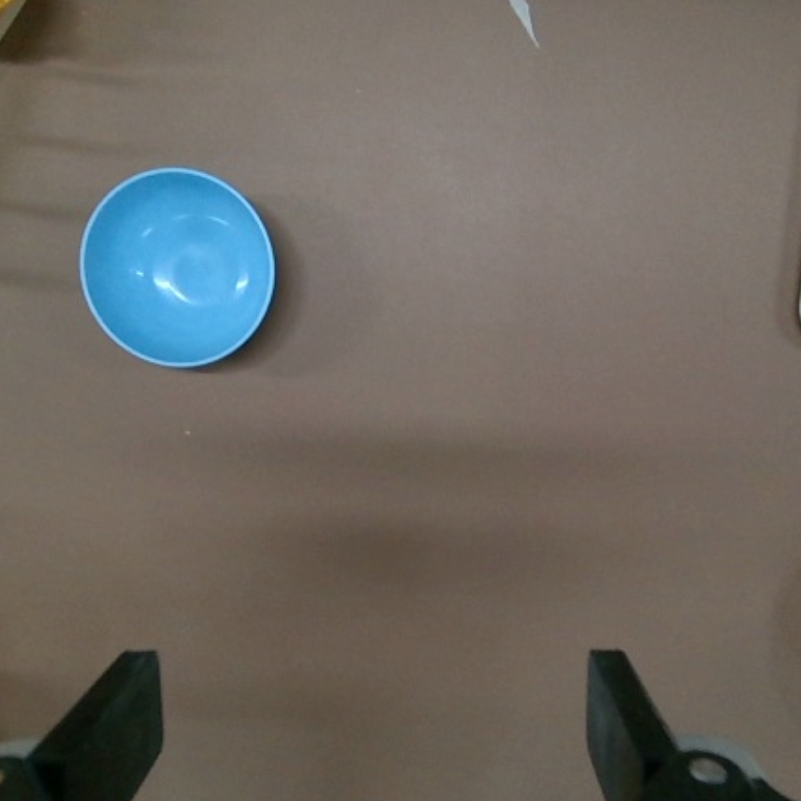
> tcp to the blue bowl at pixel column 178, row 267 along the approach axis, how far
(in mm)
Around 378 mm
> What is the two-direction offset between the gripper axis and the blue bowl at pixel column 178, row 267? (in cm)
Left by 17.0 cm, up by 12.1 cm
